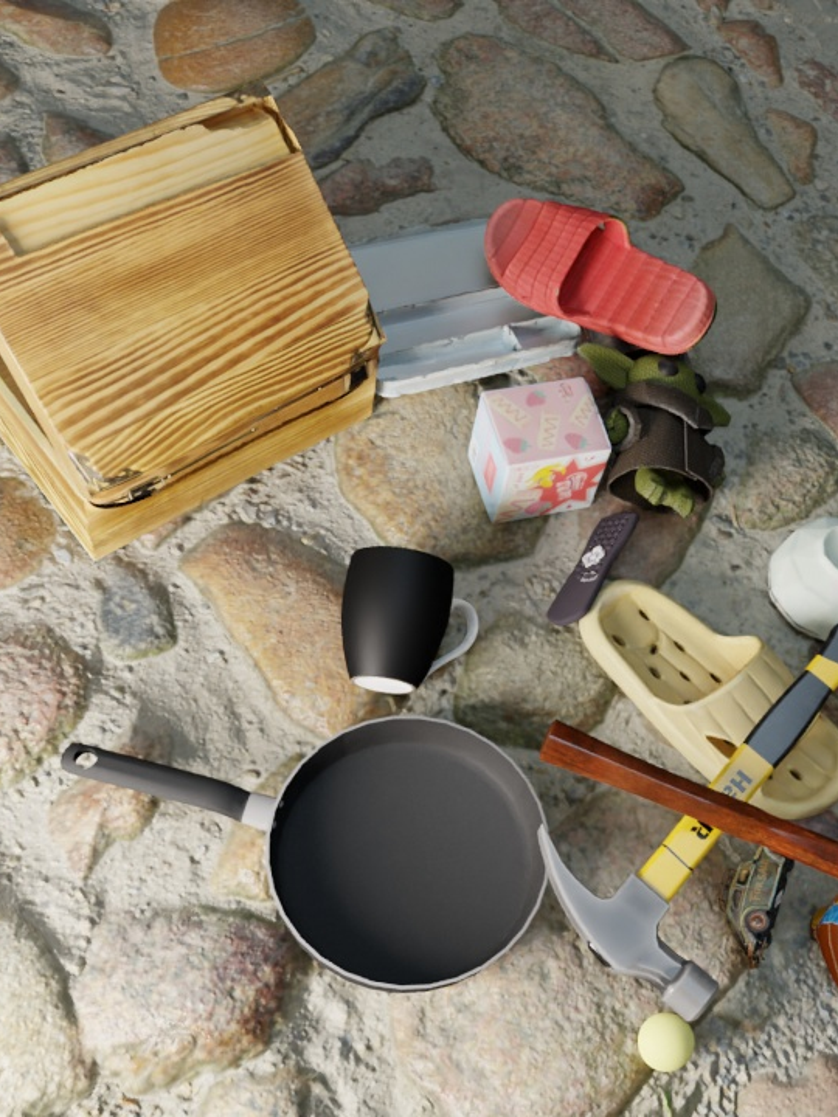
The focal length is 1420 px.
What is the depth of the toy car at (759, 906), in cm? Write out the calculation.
Edge pixels: (783, 856), (750, 966)
Actual size ≈ 8.7 cm
Size in the image = sqrt((783 - 750)^2 + (966 - 856)^2) = 115 px
Distance from the camera = focal length * actual size / size in the image = 1420 * 8.7 / 115 = 107.4 cm
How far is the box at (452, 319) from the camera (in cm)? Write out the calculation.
Edge pixels: (378, 372), (580, 329)
Actual size ≈ 19.1 cm
Size in the image = sqrt((580 - 378)^2 + (372 - 329)^2) = 207 px
Distance from the camera = focal length * actual size / size in the image = 1420 * 19.1 / 207 = 131.0 cm
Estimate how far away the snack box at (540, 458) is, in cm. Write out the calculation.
Edge pixels: (542, 382), (541, 516)
Actual size ≈ 11.4 cm
Size in the image = sqrt((542 - 541)^2 + (516 - 382)^2) = 134 px
Distance from the camera = focal length * actual size / size in the image = 1420 * 11.4 / 134 = 120.8 cm
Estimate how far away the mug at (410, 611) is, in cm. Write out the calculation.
Edge pixels: (405, 548), (405, 695)
Actual size ≈ 11.6 cm
Size in the image = 695 - 548 = 147 px
Distance from the camera = focal length * actual size / size in the image = 1420 * 11.6 / 147 = 112.1 cm
